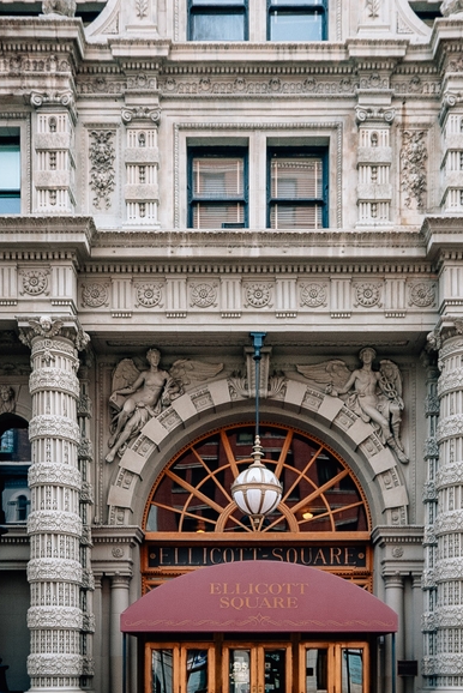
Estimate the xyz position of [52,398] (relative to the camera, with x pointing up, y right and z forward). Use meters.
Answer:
(-0.95, -3.28, 20.13)

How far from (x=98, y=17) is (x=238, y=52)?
9.74 feet

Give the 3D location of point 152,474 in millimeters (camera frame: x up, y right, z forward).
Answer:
(-2559, -1573, 22053)

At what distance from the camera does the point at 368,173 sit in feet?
69.9

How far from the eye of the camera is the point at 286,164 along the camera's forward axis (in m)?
22.3

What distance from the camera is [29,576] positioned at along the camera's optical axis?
1966 cm

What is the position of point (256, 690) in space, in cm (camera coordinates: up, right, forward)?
(-673, 48, 2158)

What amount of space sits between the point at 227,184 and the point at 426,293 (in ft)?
15.3

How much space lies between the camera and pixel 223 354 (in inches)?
866

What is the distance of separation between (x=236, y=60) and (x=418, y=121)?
3.80 m

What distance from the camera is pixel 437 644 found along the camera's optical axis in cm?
1995

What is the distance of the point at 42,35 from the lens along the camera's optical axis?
20899 millimetres

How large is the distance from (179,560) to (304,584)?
3.52 meters

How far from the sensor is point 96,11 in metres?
23.5

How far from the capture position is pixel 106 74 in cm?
2191

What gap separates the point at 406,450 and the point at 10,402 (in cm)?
792

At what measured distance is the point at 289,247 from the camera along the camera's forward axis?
68.2ft

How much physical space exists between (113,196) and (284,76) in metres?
4.20
